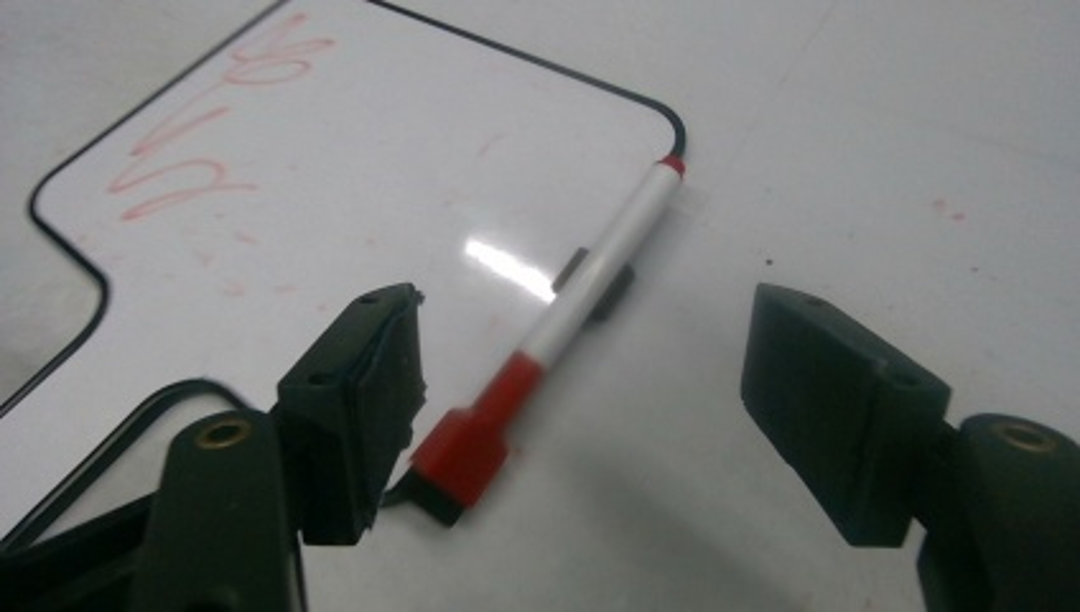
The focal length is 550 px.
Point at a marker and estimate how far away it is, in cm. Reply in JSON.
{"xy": [459, 457], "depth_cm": 13.4}
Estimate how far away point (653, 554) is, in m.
0.129
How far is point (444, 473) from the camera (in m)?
0.132
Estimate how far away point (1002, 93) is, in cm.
18.2
